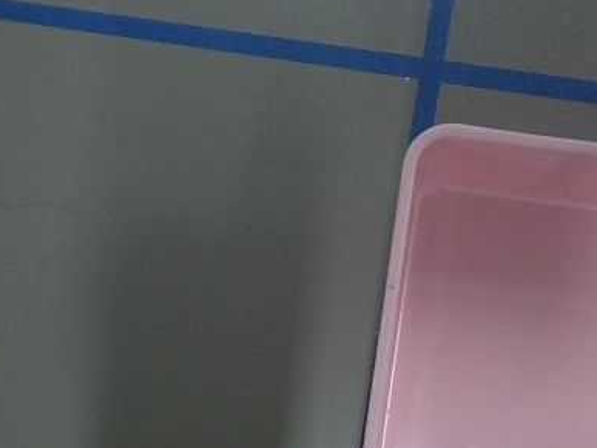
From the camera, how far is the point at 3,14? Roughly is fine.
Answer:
35 centimetres
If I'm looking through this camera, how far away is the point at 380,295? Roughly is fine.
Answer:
33 centimetres
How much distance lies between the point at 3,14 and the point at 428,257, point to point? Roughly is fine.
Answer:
23 centimetres
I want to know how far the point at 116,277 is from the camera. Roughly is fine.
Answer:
34 centimetres
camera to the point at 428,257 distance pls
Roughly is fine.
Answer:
32 centimetres
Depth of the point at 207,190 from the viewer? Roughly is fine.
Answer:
34 centimetres
